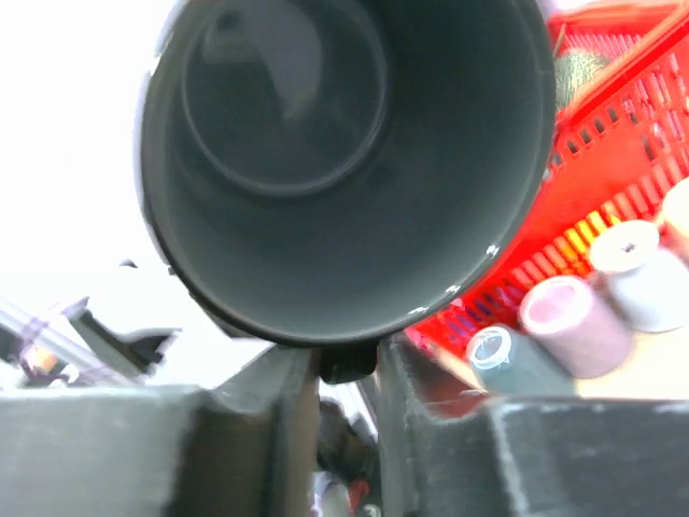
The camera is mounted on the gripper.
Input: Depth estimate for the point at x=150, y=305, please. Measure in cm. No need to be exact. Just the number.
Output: 42
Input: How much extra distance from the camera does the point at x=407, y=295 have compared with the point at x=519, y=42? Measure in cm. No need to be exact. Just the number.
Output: 2
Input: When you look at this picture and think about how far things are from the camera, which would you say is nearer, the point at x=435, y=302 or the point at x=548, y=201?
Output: point at x=435, y=302
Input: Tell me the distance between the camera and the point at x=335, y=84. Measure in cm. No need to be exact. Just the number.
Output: 13
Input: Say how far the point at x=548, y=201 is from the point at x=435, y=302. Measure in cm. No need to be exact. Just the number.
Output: 41
